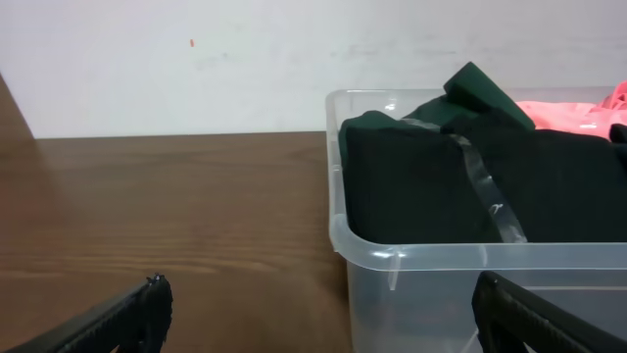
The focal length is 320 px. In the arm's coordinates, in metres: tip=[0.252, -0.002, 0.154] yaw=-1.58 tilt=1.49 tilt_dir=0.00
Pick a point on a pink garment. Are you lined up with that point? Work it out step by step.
Pink garment: pixel (580, 118)
Spot straight below the gripper: below the image
Error right in the image ≈ 0.271 m
Error up in the image ≈ 0.248 m
Image right, in the arm's axes = (cos(yaw), sin(yaw)) = (cos(-1.58), sin(-1.58)) = (-0.009, -1.000)
Image up, in the arm's axes = (-sin(yaw), cos(yaw)) = (1.000, -0.009)
Move = error right * image right + error up * image up = 0.271 * (-0.009, -1.000) + 0.248 * (1.000, -0.009) = (0.246, -0.273) m
New position = tip + move = (0.252, -0.002) + (0.246, -0.273) = (0.498, -0.275) m
Distance to move = sqrt(0.246^2 + (-0.273)^2) = 0.367 m
Lined up (within 0.02 m)? 0.367 >= 0.02, so no
